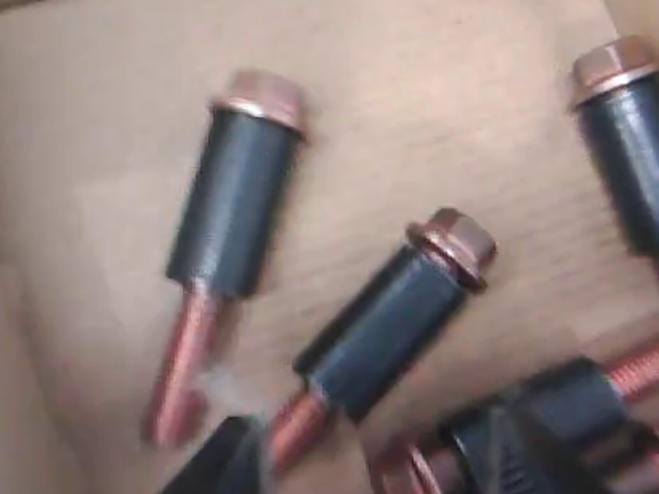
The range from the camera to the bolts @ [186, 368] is 14.8 cm.
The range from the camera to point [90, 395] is 15.4 cm.
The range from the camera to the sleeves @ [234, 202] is 14.8 cm.
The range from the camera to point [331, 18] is 16.6 cm.
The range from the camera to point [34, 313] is 15.4 cm.
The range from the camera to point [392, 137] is 16.6 cm.
